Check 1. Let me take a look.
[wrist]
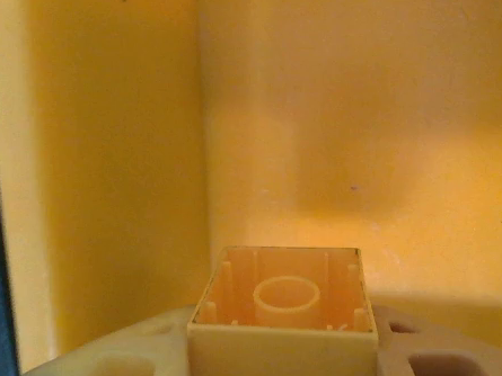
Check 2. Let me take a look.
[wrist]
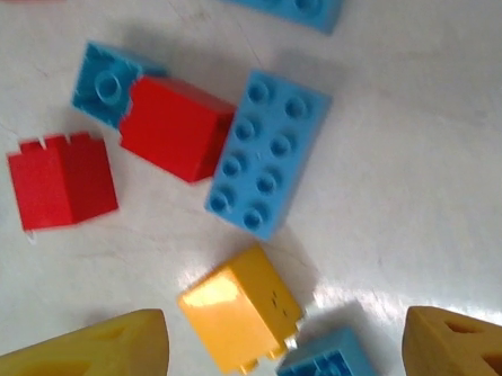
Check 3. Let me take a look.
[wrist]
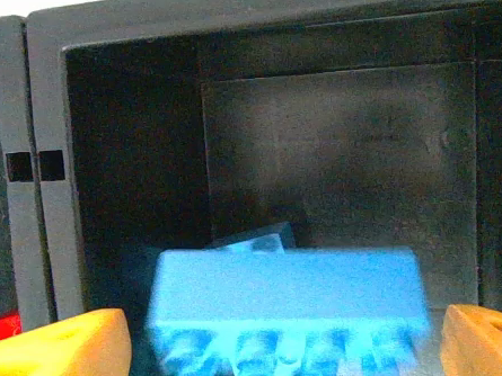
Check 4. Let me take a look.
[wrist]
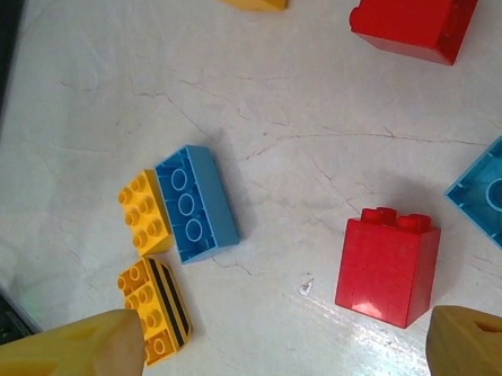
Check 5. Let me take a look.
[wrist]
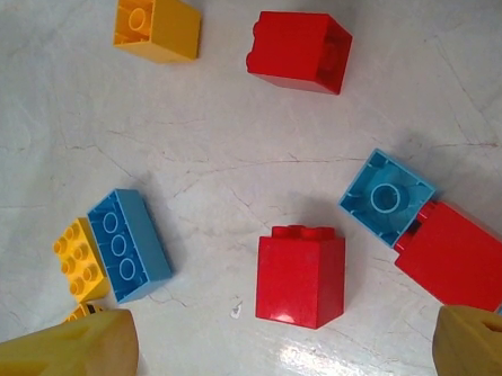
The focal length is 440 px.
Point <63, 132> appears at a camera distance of 352 millimeters.
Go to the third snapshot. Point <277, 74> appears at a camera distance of 158 millimeters.
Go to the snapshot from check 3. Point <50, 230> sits 105 millimeters from the camera.
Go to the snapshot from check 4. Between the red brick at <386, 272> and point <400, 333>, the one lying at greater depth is point <400, 333>.
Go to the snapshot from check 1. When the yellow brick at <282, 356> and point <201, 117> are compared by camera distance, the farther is point <201, 117>.
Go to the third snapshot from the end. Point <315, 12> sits 80 millimeters from the camera.
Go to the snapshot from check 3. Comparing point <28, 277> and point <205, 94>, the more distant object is point <205, 94>.
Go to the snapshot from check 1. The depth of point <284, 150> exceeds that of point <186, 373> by 73 millimeters.
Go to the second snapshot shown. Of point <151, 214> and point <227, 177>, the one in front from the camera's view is point <227, 177>.
